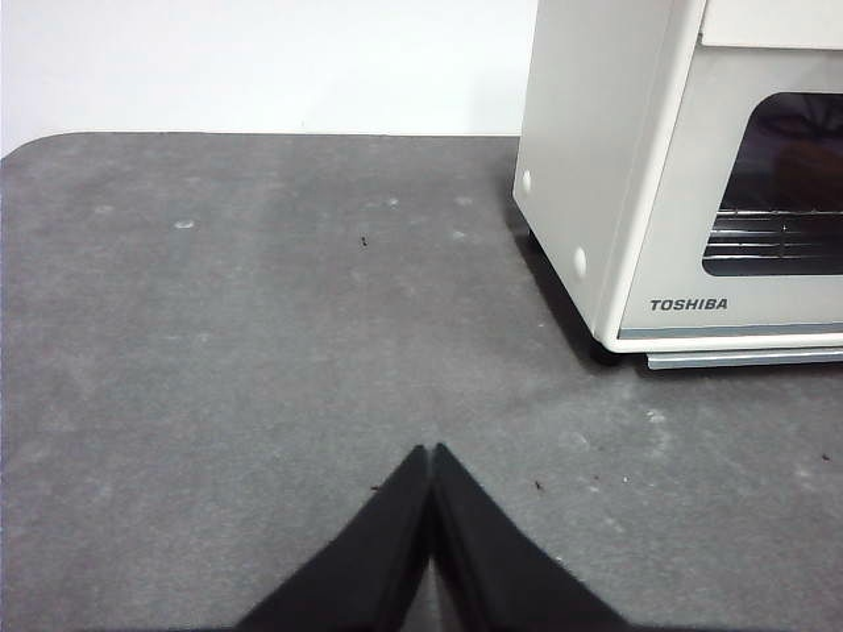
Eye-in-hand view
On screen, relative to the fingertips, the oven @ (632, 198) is higher.
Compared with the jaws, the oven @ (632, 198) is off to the right.
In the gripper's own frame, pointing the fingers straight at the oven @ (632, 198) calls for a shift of 0.092 m right and 0.025 m up.
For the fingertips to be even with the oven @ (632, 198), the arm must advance 0.174 m.
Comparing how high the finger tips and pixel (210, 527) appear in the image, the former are higher.
